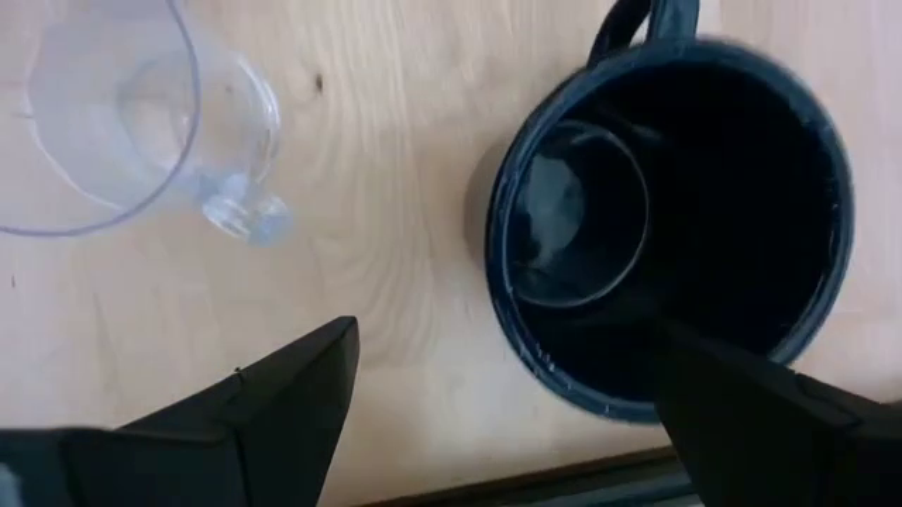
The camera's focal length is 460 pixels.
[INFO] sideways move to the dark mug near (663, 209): 3.1 inches to the right
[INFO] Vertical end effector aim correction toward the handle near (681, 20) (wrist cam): up
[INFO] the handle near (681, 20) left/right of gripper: right
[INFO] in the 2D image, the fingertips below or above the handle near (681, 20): below
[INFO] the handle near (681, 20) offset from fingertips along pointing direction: 1.4 inches
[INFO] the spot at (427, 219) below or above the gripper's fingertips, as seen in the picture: above
